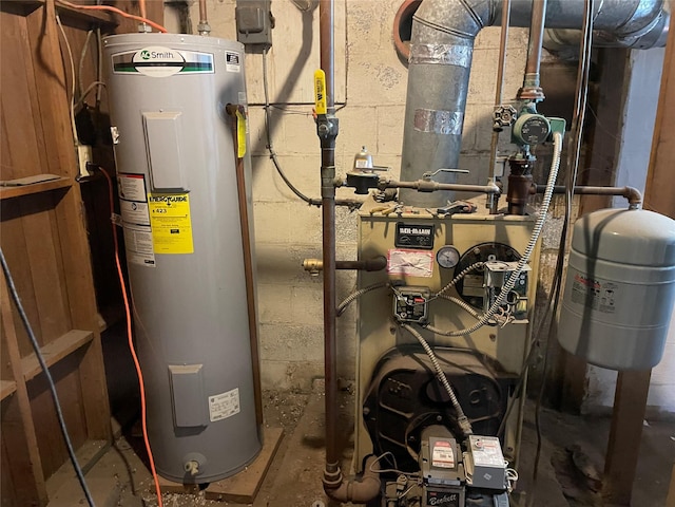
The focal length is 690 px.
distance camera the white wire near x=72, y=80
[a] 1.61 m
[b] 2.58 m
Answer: b
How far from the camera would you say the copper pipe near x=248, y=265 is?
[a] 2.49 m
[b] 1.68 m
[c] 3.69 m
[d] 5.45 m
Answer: a
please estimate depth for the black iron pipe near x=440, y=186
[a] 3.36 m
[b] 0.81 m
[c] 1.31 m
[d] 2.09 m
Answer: d
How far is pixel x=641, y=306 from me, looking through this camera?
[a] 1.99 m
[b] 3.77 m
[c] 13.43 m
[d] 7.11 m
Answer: a
